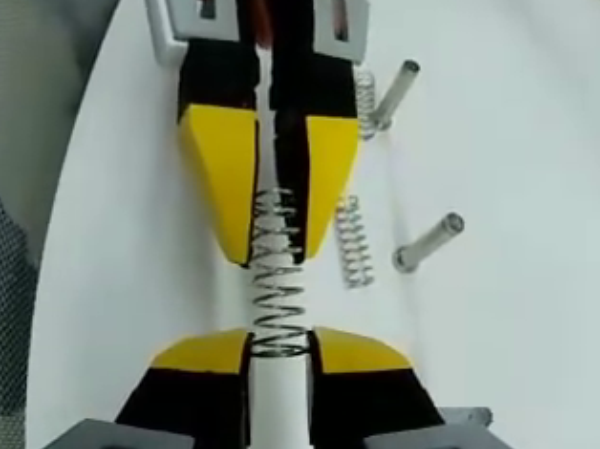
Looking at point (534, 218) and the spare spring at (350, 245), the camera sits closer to the spare spring at (350, 245).
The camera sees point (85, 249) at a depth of 8 in.
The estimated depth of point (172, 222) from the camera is 9 in.
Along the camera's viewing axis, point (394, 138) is 11 in out.
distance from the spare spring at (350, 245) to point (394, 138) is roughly 4 in
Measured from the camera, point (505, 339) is 9 in away.
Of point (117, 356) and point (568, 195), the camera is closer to point (117, 356).
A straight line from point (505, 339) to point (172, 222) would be 9 in long.
